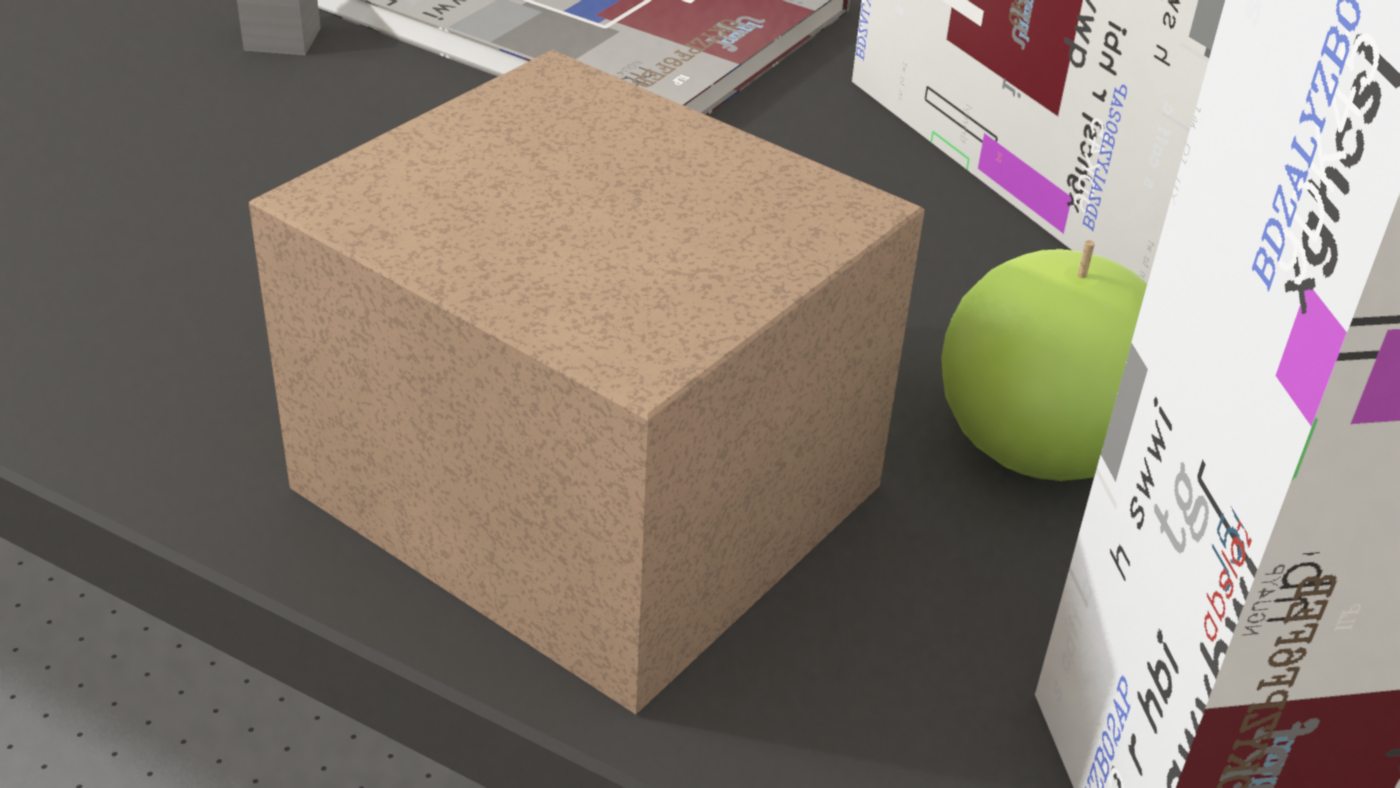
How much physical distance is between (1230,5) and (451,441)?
188mm

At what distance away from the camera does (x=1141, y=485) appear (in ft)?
1.034

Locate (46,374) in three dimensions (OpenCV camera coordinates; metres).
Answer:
(-0.184, -0.005, 0.455)

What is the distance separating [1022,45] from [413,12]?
0.235 meters

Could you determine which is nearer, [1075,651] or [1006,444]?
[1075,651]

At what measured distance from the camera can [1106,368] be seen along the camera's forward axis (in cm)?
40.4

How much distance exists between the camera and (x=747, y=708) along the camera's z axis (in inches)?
14.72

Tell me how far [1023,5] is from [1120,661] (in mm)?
260

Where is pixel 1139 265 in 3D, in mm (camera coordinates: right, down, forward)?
(137, -40, 505)

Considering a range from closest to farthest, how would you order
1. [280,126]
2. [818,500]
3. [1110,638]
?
1. [1110,638]
2. [818,500]
3. [280,126]

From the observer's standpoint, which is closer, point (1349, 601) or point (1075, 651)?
point (1349, 601)

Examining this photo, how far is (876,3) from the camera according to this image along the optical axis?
587 mm

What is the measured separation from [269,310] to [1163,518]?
211mm

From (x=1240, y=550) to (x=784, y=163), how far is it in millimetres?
159

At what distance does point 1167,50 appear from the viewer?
0.469 meters

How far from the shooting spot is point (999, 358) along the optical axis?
0.411 m

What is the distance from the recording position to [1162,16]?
0.467 metres

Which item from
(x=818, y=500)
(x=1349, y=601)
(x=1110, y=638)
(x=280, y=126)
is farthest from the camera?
(x=280, y=126)

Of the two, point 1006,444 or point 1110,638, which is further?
point 1006,444

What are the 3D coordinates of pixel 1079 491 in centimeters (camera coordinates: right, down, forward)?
(10.3, 2.7, 43.9)

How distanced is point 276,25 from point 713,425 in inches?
13.44

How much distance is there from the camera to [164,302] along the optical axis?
0.484 metres

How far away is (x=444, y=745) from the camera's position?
0.386 meters
